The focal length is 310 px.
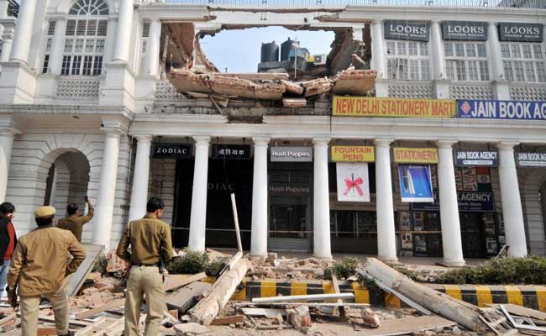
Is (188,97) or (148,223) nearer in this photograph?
(148,223)

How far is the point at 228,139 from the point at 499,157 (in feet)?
38.9

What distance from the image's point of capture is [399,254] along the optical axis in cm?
1554

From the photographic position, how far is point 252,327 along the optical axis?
6.12m

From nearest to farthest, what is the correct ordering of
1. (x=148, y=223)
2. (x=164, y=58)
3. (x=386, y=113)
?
(x=148, y=223)
(x=386, y=113)
(x=164, y=58)

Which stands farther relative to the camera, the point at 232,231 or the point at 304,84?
the point at 232,231

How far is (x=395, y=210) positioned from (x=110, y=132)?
548 inches

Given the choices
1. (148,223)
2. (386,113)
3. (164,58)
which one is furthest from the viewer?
(164,58)

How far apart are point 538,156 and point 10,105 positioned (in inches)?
870

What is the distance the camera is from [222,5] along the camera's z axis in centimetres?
1488

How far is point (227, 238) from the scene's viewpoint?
16.3 metres

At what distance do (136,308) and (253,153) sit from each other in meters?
11.6

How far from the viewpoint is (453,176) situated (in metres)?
13.0

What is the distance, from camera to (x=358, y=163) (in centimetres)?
1316

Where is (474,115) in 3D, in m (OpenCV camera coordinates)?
(8.43, -2.20, 12.88)

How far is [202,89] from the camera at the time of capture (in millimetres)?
13141

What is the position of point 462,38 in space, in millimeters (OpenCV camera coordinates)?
(8910, -6105, 14461)

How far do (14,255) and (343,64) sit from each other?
18939 mm

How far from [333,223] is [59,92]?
47.3ft

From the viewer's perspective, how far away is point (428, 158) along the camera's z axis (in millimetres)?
13031

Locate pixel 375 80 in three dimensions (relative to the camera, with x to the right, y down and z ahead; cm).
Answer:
(432, -371, 1301)

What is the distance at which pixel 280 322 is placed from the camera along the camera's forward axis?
20.5 feet

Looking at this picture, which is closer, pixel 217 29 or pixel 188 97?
pixel 188 97
